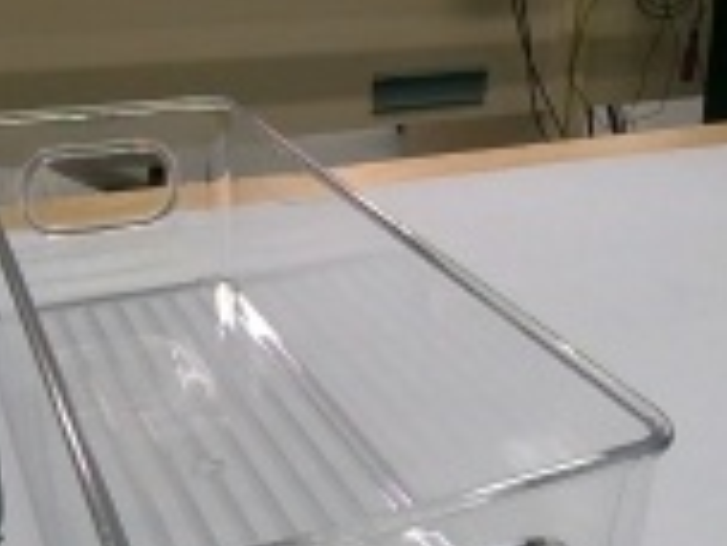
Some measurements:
Find the distance between the bin at column 327, row 409 and the point at column 389, row 380. Tell me briefly.
~50 mm
Checking: how far is the point at column 188, row 155 from my camera right now? Tell me briefly.
The depth is 380 mm.
Say the depth of the bin at column 327, row 409. Tell me briefly.
About 330 mm.
Quick one: depth of the point at column 356, row 198? Tell me briefly.
287 mm or so.
Is the separation between the point at column 117, row 59 and the camera under 3000 mm? True or false?
True.
Could you estimate how far the point at column 169, row 184 is from the camera? Tell me briefly.
Its depth is about 383 mm.
